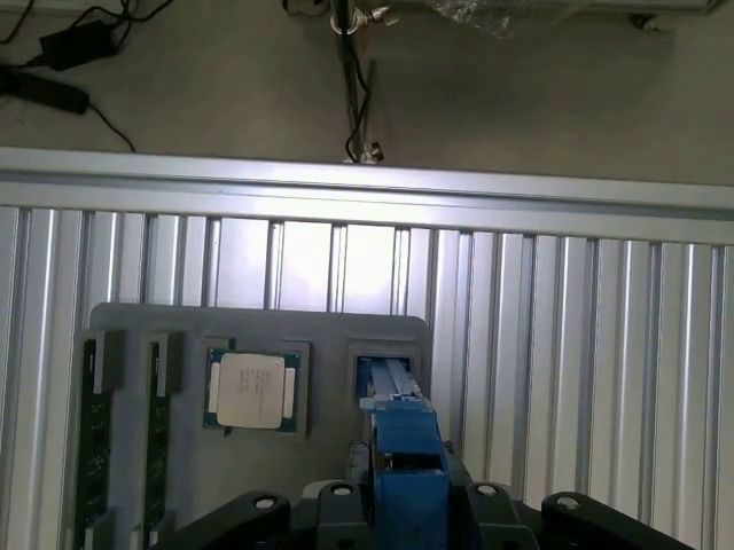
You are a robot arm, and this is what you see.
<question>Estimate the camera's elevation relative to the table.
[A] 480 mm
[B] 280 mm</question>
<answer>B</answer>
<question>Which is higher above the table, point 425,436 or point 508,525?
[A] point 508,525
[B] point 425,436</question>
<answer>A</answer>
